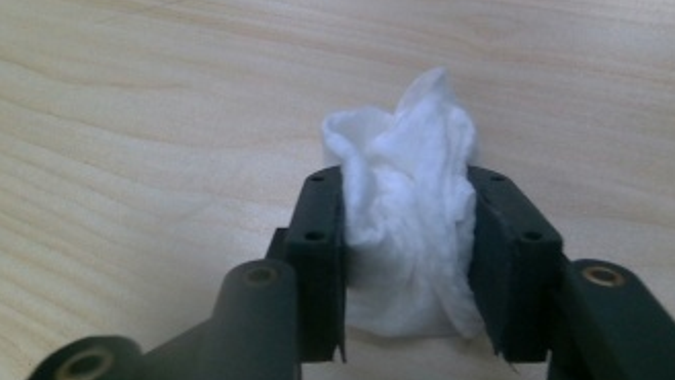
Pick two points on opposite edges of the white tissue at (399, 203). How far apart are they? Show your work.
Physical span ≈ 2.5 cm
Endpoints: (345, 205), (475, 201)
Apparent span = √((475 − 345)² + (205 − 201)²) = 130 px
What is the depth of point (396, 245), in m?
0.087
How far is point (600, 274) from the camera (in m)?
0.070
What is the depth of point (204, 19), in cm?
16.5
